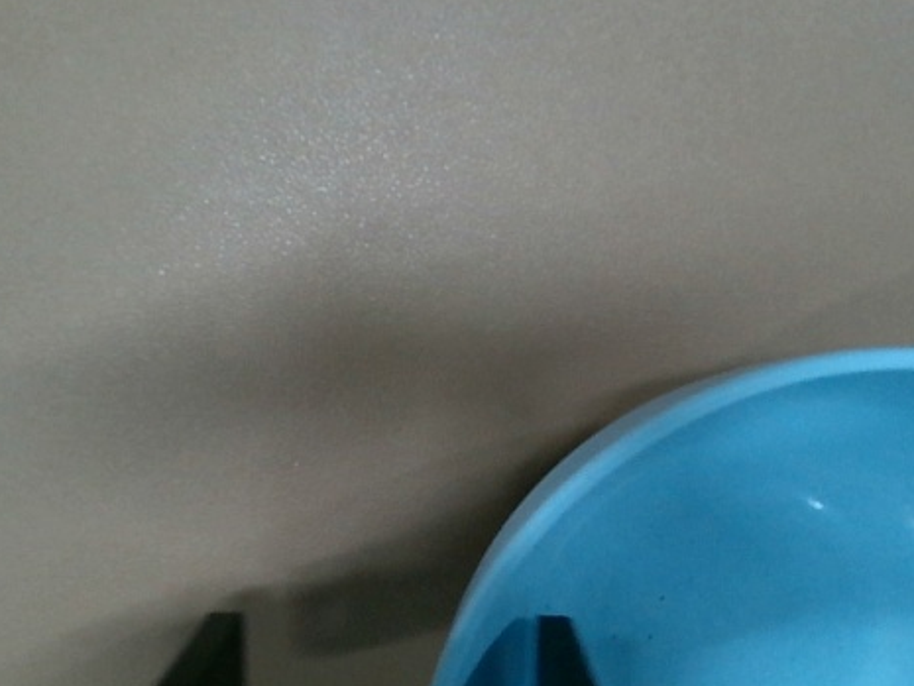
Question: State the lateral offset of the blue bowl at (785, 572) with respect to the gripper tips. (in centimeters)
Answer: right 7.9 cm

